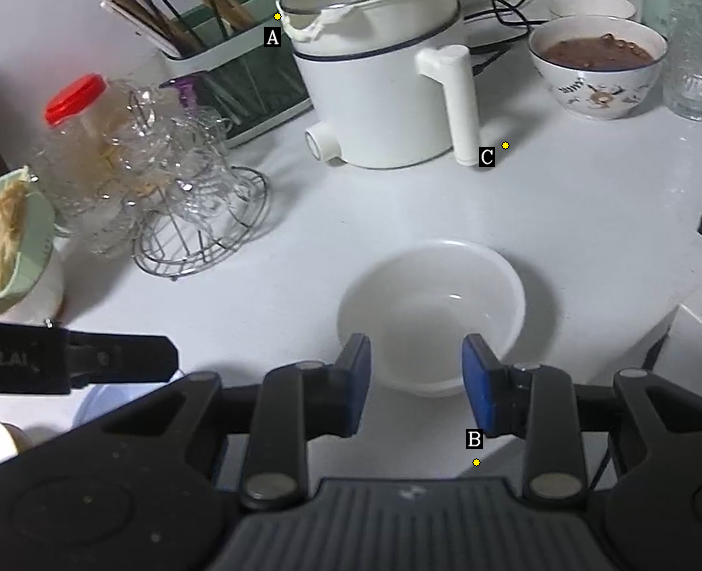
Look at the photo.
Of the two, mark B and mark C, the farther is mark C.
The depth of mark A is 20 in.
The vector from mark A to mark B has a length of 20 in.
